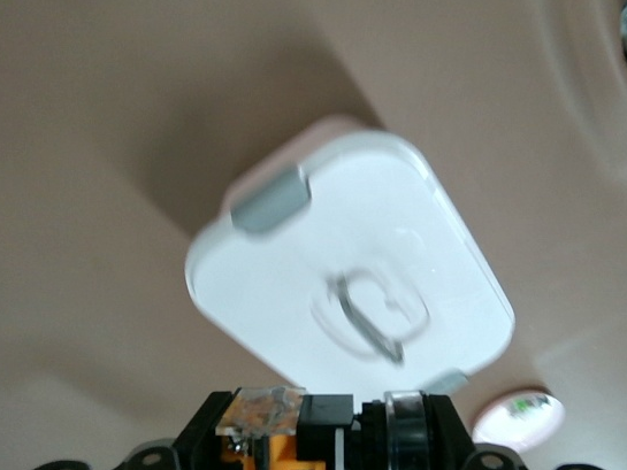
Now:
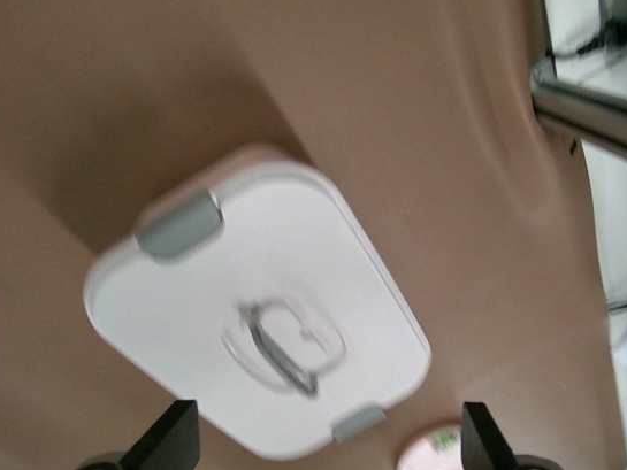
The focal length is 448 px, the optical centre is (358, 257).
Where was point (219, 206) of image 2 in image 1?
[307, 182]
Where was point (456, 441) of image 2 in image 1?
[533, 406]
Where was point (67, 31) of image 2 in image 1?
[150, 19]
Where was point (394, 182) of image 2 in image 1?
[470, 145]
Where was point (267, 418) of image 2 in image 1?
[354, 385]
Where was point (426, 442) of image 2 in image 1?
[502, 408]
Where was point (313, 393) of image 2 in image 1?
[399, 361]
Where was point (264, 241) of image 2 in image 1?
[349, 214]
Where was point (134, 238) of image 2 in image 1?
[228, 217]
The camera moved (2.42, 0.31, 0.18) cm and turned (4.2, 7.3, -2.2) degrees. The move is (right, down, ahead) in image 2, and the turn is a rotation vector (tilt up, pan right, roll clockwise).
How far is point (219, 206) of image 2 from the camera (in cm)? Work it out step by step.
Same point in image 1: (307, 182)
Lens distortion: small
Without the rotation = (307, 182) rotated by (-4.2, -7.3, 2.2) degrees = (251, 211)
Disparity in x = 251 - 219 = 32 px
Pixels from centre = 251 - 358 = -107 px
Depth = (focal length * move right - pixels from centre * move ahead) / disparity = (448 * 2.42 - (-107) * 0.18) / 32 = (1084.16 - (-19.26)) / 32 = 1103.42 / 32 = 34.5 cm
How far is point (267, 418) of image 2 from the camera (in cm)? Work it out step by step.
Same point in image 1: (354, 385)
Lens distortion: small
Without the rotation = (354, 385) rotated by (-4.2, -7.3, 2.2) degrees = (290, 422)
Disparity in x = 290 - 267 = 23 px
Pixels from centre = 290 - 358 = -68 px
Depth = (focal length * move right - pixels from centre * move ahead) / disparity = (448 * 2.42 - (-68) * 0.18) / 23 = (1084.16 - (-12.24)) / 23 = 1096.4 / 23 = 47.7 cm
